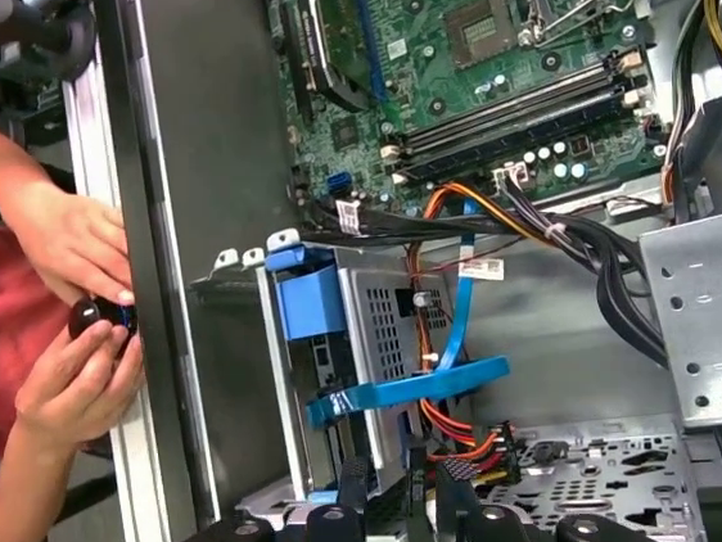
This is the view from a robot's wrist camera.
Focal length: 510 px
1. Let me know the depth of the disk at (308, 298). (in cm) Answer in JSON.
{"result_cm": 22.3}
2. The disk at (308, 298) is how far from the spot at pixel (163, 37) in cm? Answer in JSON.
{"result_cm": 17.5}
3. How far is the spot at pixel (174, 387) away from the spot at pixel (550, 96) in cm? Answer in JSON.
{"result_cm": 26.5}
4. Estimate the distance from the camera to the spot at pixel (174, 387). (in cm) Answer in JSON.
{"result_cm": 23.7}
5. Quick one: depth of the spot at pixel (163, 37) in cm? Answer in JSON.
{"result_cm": 28.3}
